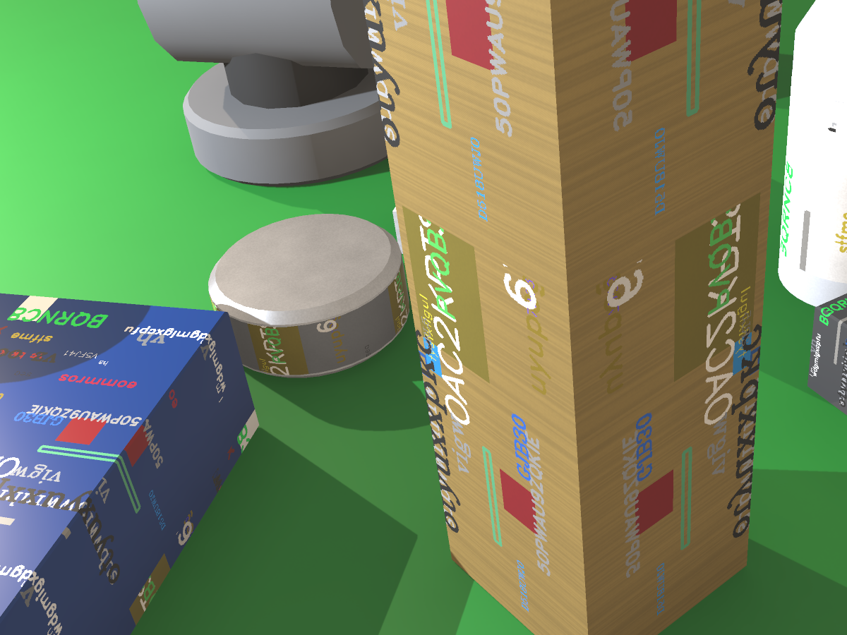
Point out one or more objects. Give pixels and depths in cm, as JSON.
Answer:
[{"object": "can", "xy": [312, 294], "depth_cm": 46.1}]

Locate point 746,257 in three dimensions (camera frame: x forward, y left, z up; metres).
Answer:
(0.288, -0.083, 0.016)

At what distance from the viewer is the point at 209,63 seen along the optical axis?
0.780 m

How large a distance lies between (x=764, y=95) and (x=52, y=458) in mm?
243

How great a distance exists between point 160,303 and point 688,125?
1.119 ft

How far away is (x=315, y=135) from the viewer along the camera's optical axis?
0.596 meters

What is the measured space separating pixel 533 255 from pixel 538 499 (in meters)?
0.083

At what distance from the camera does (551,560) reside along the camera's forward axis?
1.040ft

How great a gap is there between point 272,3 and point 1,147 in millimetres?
245

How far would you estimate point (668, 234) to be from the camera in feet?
0.867

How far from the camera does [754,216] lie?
0.927ft

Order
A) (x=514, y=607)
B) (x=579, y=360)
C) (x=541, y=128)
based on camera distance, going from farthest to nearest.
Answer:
(x=514, y=607) → (x=579, y=360) → (x=541, y=128)

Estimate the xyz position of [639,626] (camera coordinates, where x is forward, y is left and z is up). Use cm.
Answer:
(33.5, -6.5, -9.3)

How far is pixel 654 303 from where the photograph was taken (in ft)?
0.892

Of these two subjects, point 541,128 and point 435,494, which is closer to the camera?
point 541,128

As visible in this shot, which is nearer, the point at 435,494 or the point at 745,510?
the point at 745,510

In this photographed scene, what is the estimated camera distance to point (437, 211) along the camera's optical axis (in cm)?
28.3

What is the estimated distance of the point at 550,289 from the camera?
256 mm
